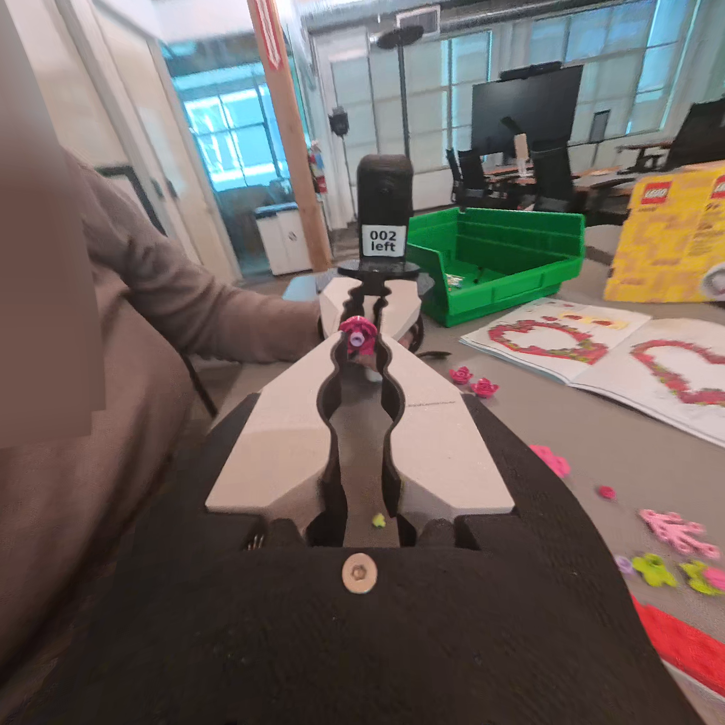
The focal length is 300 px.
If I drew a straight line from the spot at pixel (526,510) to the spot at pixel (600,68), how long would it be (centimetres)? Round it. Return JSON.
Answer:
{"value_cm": 788}
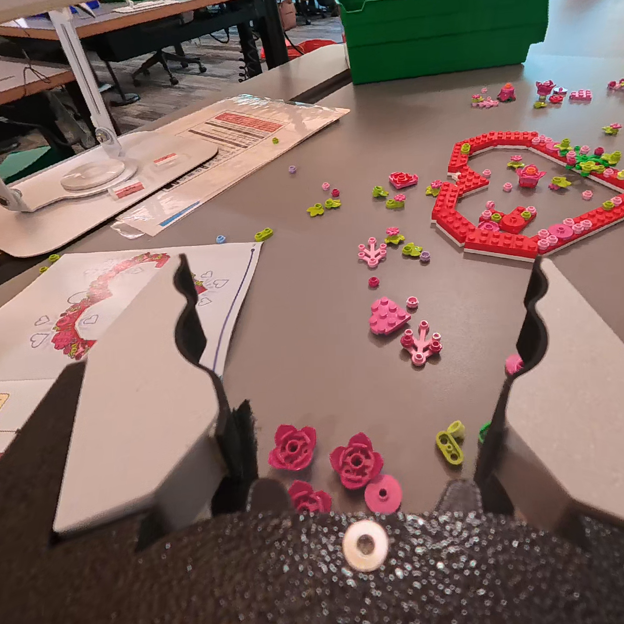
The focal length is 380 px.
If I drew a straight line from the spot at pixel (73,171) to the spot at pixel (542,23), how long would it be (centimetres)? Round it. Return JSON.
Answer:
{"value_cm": 62}
